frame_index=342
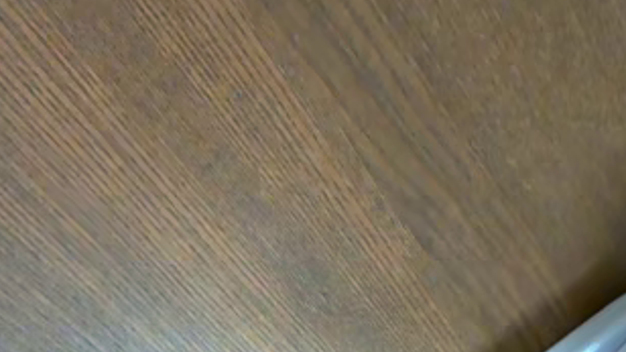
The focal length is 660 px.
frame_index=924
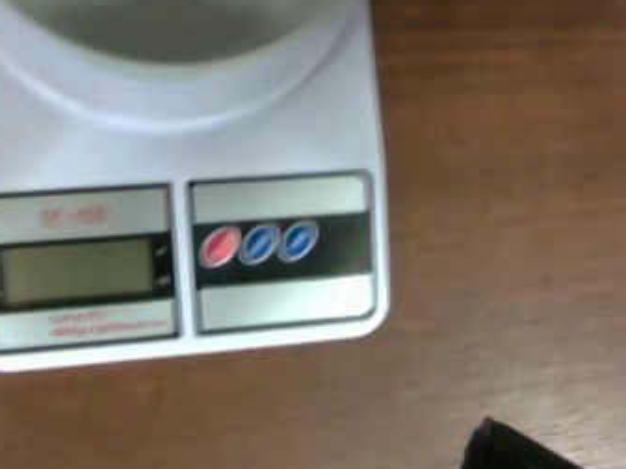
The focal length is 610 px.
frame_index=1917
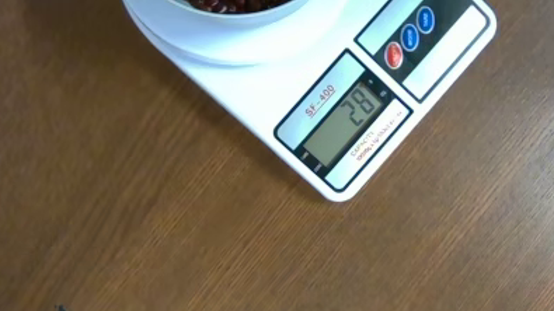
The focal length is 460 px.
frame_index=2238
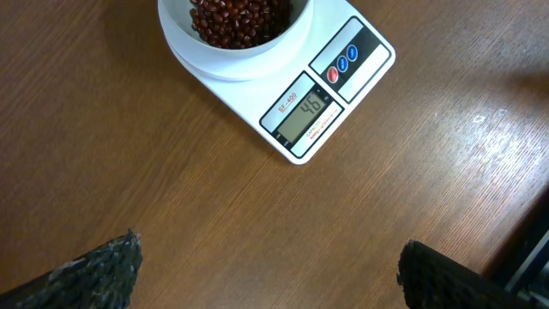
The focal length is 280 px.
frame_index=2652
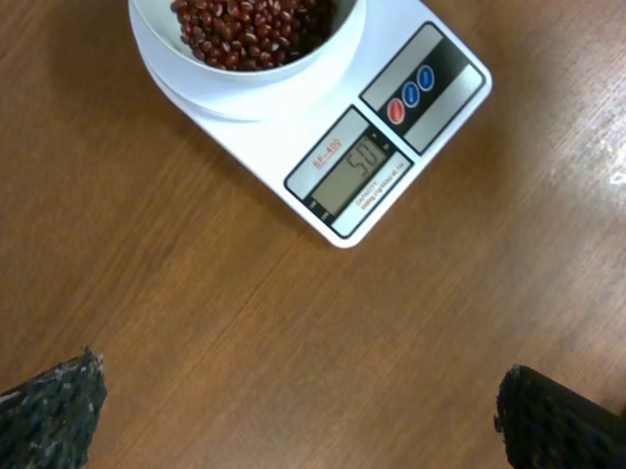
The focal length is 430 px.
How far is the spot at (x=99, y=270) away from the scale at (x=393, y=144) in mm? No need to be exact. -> 214
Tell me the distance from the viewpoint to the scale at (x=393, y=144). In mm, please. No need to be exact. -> 273
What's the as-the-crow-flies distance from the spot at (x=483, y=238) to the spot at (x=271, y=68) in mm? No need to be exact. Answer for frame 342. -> 107
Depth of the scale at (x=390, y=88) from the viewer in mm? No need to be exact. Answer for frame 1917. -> 274
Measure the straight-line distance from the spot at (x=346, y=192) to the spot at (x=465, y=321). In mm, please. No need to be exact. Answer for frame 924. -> 80
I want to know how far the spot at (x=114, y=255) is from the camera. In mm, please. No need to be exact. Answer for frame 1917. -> 290
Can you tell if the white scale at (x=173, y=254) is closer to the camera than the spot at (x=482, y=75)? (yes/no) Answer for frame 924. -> yes
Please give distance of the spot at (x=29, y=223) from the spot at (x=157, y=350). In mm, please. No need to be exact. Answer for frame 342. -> 60
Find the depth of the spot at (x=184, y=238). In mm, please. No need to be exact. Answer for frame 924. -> 211
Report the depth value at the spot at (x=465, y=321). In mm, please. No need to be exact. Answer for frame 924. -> 262
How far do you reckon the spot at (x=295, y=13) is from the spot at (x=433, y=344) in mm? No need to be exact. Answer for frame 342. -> 143
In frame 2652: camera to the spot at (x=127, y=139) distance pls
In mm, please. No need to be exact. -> 288
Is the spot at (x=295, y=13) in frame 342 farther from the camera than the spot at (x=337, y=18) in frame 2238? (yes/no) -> no
